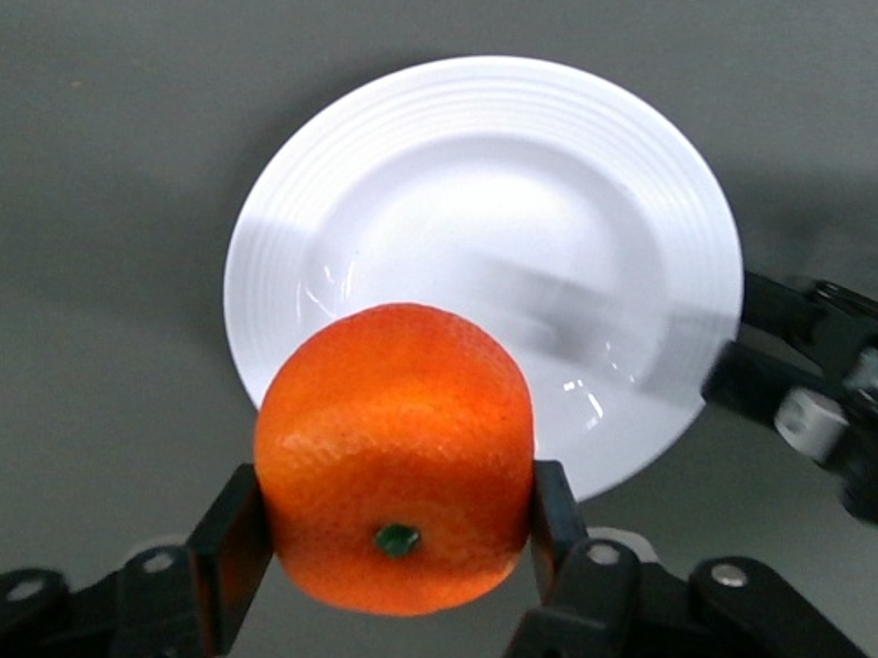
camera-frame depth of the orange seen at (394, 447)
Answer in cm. about 13.0 cm
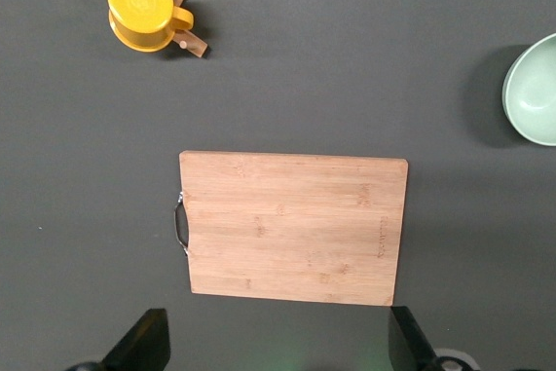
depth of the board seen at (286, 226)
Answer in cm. about 57.2 cm
